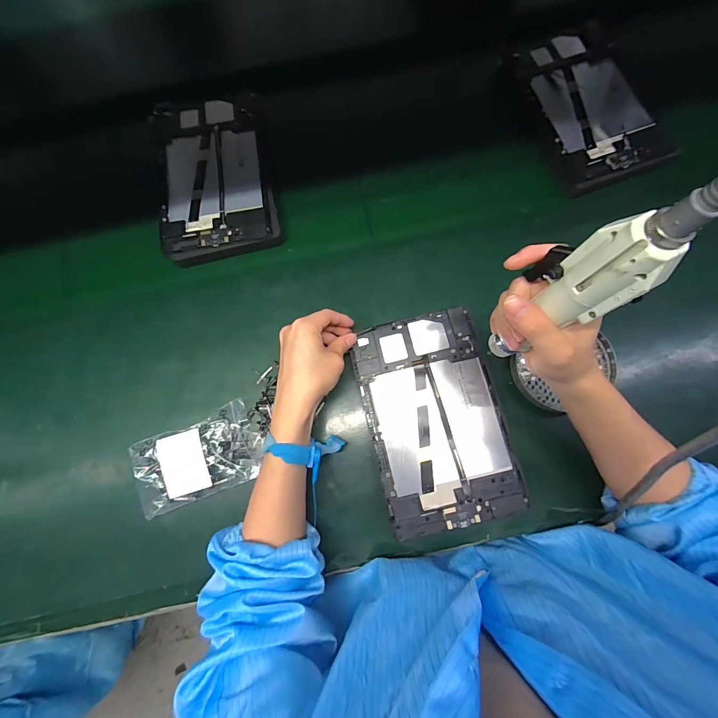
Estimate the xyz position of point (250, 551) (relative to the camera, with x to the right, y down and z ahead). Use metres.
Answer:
(-0.097, 0.172, 0.310)

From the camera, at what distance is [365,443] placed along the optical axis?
0.426 m

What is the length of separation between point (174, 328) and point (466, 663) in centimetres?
46.2

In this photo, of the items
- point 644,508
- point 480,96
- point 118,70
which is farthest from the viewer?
point 118,70

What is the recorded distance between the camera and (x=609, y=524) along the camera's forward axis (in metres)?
0.368

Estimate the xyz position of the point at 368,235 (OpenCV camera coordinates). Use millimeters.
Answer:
(13, -175, 491)

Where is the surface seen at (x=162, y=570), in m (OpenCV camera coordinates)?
(-0.232, 0.249, 0.408)

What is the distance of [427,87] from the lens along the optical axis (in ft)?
1.860

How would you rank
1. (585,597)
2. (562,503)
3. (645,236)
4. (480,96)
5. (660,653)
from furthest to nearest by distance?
(480,96)
(562,503)
(585,597)
(660,653)
(645,236)

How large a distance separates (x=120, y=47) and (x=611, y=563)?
129.4 centimetres

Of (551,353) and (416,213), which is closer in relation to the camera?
(551,353)

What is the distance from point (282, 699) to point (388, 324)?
35.0 centimetres

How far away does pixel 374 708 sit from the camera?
0.810 feet

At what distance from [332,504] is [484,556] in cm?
17.7

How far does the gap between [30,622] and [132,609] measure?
127 mm

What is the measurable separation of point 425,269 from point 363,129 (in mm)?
314

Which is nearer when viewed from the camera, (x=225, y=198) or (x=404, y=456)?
(x=404, y=456)

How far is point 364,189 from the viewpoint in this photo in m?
0.519

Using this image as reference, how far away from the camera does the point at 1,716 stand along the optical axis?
511 millimetres

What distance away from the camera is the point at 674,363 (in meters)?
0.422

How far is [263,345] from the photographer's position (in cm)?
45.6

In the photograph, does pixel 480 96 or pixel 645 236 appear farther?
pixel 480 96

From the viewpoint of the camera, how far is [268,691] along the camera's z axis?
0.864ft
